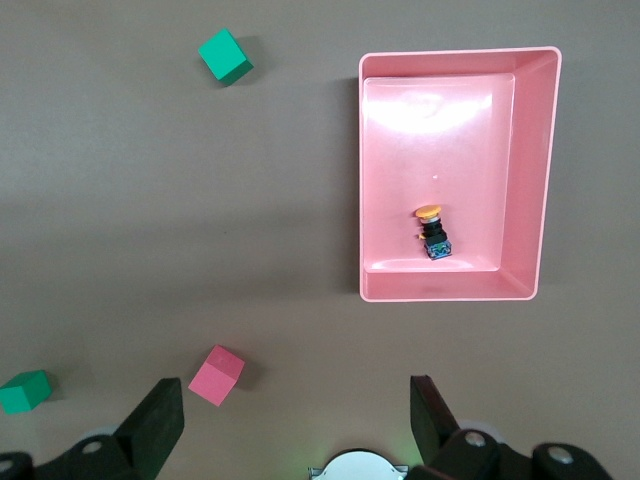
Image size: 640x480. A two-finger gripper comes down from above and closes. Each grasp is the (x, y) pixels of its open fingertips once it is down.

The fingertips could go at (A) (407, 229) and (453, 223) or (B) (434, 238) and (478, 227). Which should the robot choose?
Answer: A

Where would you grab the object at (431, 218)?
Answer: [[413, 237], [448, 226]]

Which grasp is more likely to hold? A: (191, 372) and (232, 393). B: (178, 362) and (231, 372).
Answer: A

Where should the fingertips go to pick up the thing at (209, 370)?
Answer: [[197, 362], [237, 387]]

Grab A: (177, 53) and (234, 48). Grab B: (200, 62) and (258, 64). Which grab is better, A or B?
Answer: B

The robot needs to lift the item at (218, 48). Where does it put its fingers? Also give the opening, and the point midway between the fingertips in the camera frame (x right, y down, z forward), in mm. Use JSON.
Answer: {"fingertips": [[209, 74], [248, 44]], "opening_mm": 70, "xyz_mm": [-132, -258, 544]}

